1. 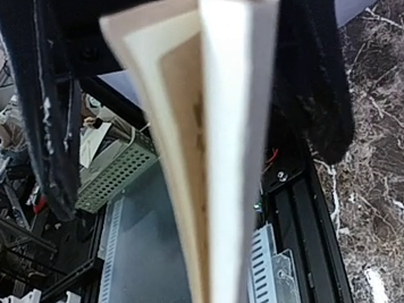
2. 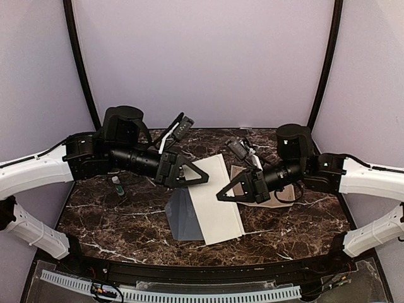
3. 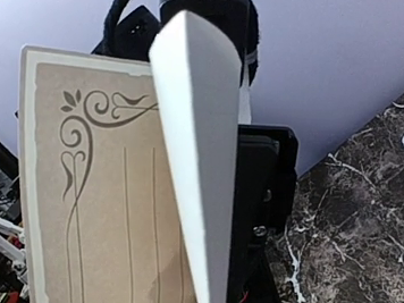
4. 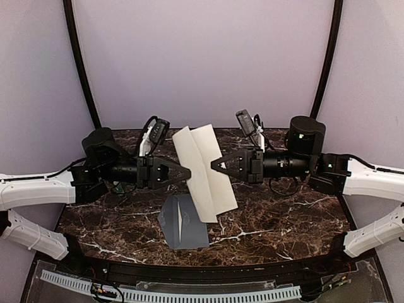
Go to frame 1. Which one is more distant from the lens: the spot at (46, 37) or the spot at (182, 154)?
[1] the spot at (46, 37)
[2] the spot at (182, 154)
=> 1
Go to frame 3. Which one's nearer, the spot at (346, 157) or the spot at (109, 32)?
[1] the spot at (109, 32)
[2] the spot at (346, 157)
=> 1
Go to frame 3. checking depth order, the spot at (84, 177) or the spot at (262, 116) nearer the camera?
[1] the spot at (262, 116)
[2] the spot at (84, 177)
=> 2
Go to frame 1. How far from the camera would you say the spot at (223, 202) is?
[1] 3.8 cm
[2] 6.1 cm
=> 2
